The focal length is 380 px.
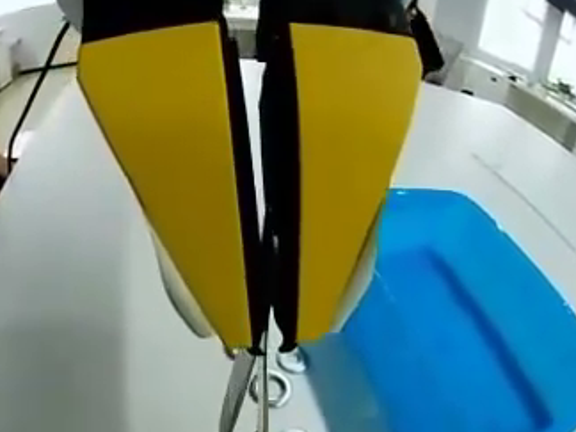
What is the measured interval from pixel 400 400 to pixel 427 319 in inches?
3.16

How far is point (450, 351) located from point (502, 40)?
540.2 centimetres

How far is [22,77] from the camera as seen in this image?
356.2cm

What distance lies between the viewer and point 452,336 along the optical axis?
7.96 inches

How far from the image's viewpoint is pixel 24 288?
17.8 cm

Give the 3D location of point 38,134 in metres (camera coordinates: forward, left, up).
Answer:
(0.361, 0.281, 0.108)

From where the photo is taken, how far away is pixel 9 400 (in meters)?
0.121

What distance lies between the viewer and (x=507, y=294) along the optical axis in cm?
20.5

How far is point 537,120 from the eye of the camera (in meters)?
2.507

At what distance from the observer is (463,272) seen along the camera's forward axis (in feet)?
0.793

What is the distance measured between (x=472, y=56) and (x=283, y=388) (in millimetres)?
5085

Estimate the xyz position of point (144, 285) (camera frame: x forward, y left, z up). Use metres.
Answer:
(0.198, 0.080, -0.038)

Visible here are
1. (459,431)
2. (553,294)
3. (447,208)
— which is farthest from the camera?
(447,208)

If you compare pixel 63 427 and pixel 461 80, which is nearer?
pixel 63 427

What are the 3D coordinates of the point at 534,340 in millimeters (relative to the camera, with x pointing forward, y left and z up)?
(181, -149, -65)

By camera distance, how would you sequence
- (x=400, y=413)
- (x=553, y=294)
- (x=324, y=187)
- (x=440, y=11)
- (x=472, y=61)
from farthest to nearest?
(x=440, y=11) → (x=472, y=61) → (x=553, y=294) → (x=400, y=413) → (x=324, y=187)

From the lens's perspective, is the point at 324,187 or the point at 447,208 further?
the point at 447,208

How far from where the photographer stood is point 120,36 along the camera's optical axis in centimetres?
4.6

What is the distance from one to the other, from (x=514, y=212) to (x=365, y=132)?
0.405 meters

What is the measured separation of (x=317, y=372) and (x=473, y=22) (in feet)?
16.456

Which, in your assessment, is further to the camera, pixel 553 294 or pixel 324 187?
pixel 553 294

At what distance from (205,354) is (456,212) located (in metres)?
0.189

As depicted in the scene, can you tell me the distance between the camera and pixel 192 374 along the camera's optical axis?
15.7cm
